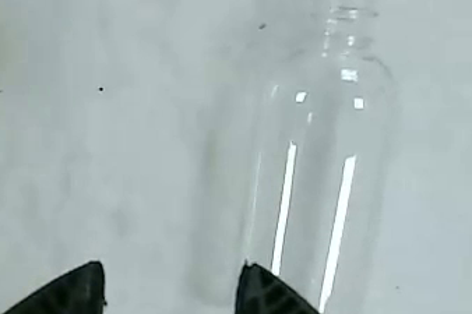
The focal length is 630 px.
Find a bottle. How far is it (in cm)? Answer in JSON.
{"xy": [327, 115], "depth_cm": 21.2}
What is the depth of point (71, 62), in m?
0.199
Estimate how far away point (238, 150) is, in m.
0.214
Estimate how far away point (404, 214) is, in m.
0.227
